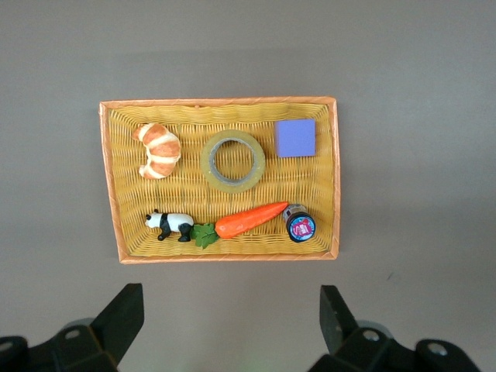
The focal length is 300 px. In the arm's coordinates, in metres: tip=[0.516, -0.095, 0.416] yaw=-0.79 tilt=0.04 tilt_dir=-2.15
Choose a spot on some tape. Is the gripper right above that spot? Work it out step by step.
Tape: pixel (233, 186)
Going straight down, the gripper lands at: (243, 193)
Offset right in the image ≈ -0.016 m
Offset up in the image ≈ 0.020 m
Image right, in the arm's axes = (cos(yaw), sin(yaw)) = (cos(-0.79), sin(-0.79)) = (0.704, -0.710)
Image up, in the arm's axes = (-sin(yaw), cos(yaw)) = (0.710, 0.704)
Move = offset right × image right + offset up × image up = -0.016 × (0.704, -0.710) + 0.020 × (0.710, 0.704) = (0.003, 0.025) m
Target = tip + move = (0.516, -0.095) + (0.003, 0.025) = (0.519, -0.070) m
Distance to move = √(0.003² + 0.025²) = 0.025 m
Lined up (within 0.02 m)? 0.025 ≥ 0.02, so no
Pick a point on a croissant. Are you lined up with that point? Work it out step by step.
Croissant: pixel (163, 145)
Going straight down, the gripper lands at: (243, 193)
Offset right in the image ≈ -0.135 m
Offset up in the image ≈ 0.094 m
Image right, in the arm's axes = (cos(yaw), sin(yaw)) = (cos(-0.79), sin(-0.79)) = (0.704, -0.710)
Image up, in the arm's axes = (-sin(yaw), cos(yaw)) = (0.710, 0.704)
Move = offset right × image right + offset up × image up = -0.135 × (0.704, -0.710) + 0.094 × (0.710, 0.704) = (-0.028, 0.162) m
Target = tip + move = (0.516, -0.095) + (-0.028, 0.162) = (0.488, 0.067) m
Distance to move = √((-0.028)² + 0.162²) = 0.164 m
Lined up (within 0.02 m)? 0.164 ≥ 0.02, so no
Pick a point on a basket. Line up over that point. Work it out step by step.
Basket: pixel (307, 181)
Going straight down, the gripper lands at: (243, 193)
Offset right in the image ≈ 0.122 m
Offset up in the image ≈ 0.021 m
Image right, in the arm's axes = (cos(yaw), sin(yaw)) = (cos(-0.79), sin(-0.79)) = (0.704, -0.710)
Image up, in the arm's axes = (-sin(yaw), cos(yaw)) = (0.710, 0.704)
Move = offset right × image right + offset up × image up = 0.122 × (0.704, -0.710) + 0.021 × (0.710, 0.704) = (0.101, -0.072) m
Target = tip + move = (0.516, -0.095) + (0.101, -0.072) = (0.617, -0.167) m
Distance to move = √(0.101² + (-0.072)²) = 0.124 m
Lined up before moving (within 0.02 m)? 0.124 ≥ 0.02, so no
